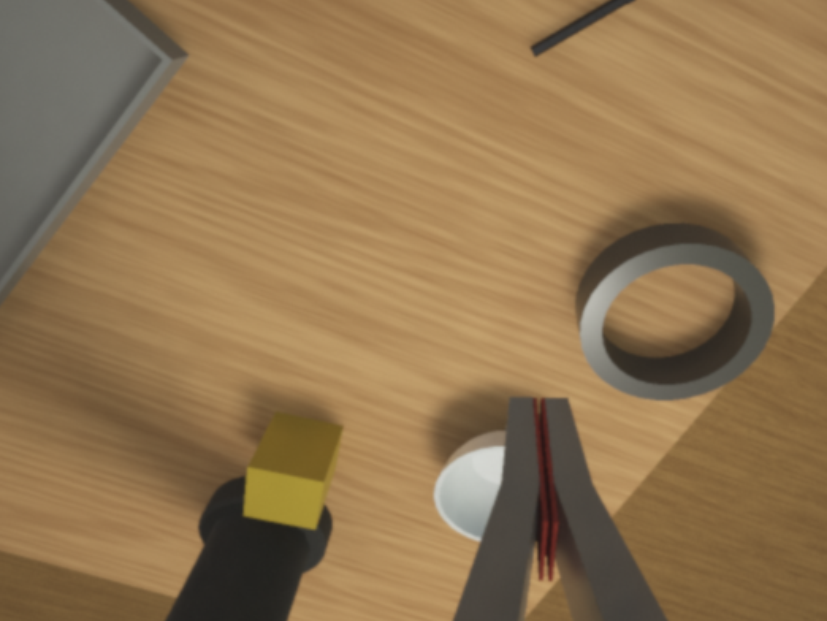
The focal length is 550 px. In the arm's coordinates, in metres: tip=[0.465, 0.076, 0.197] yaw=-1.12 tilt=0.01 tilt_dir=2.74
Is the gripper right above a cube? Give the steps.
Cube: pixel (292, 471)
Going straight down, the gripper lands at: (519, 175)
Offset right in the image ~ -0.128 m
Offset up in the image ~ -0.167 m
Image right, in the arm's axes = (cos(yaw), sin(yaw)) = (cos(-1.12), sin(-1.12)) = (0.436, -0.900)
Image up, in the arm's axes = (-sin(yaw), cos(yaw)) = (0.900, 0.436)
Move = offset right * image right + offset up * image up = -0.128 * (0.436, -0.900) + (-0.167) * (0.900, 0.436) = (-0.206, 0.042) m
Goal = tip + move = (0.465, 0.076) + (-0.206, 0.042) = (0.259, 0.118) m
Distance to move = sqrt((-0.206)**2 + 0.042**2) = 0.210 m
Lined up (within 0.02 m)? 0.210 >= 0.02, so no
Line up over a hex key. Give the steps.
Hex key: pixel (593, 15)
Going straight down, the gripper lands at: (519, 175)
Offset right in the image ~ 0.029 m
Offset up in the image ~ 0.075 m
Image right, in the arm's axes = (cos(yaw), sin(yaw)) = (cos(-1.12), sin(-1.12)) = (0.436, -0.900)
Image up, in the arm's axes = (-sin(yaw), cos(yaw)) = (0.900, 0.436)
Move = offset right * image right + offset up * image up = 0.029 * (0.436, -0.900) + 0.075 * (0.900, 0.436) = (0.080, 0.007) m
Goal = tip + move = (0.465, 0.076) + (0.080, 0.007) = (0.545, 0.083) m
Distance to move = sqrt(0.080**2 + 0.007**2) = 0.080 m
Lined up already (within 0.02 m)? 0.080 >= 0.02, so no
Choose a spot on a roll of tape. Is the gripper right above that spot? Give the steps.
Roll of tape: pixel (693, 363)
Going straight down, the gripper lands at: (519, 175)
Offset right in the image ~ 0.101 m
Offset up in the image ~ -0.106 m
Image right, in the arm's axes = (cos(yaw), sin(yaw)) = (cos(-1.12), sin(-1.12)) = (0.436, -0.900)
Image up, in the arm's axes = (-sin(yaw), cos(yaw)) = (0.900, 0.436)
Move = offset right * image right + offset up * image up = 0.101 * (0.436, -0.900) + (-0.106) * (0.900, 0.436) = (-0.051, -0.137) m
Goal = tip + move = (0.465, 0.076) + (-0.051, -0.137) = (0.414, -0.061) m
Distance to move = sqrt((-0.051)**2 + (-0.137)**2) = 0.146 m
Lined up (within 0.02 m)? 0.146 >= 0.02, so no
